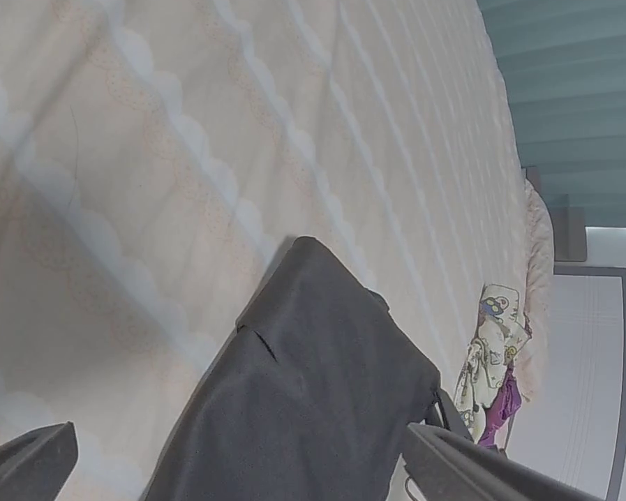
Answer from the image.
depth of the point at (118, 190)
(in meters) 0.147 meters
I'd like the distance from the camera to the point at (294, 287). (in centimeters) 21.9 centimeters
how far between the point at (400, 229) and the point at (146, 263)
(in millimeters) 287 millimeters
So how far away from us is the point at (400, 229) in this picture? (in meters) 0.387 meters
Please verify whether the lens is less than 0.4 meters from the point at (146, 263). yes
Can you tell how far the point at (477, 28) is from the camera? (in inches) 34.8 inches
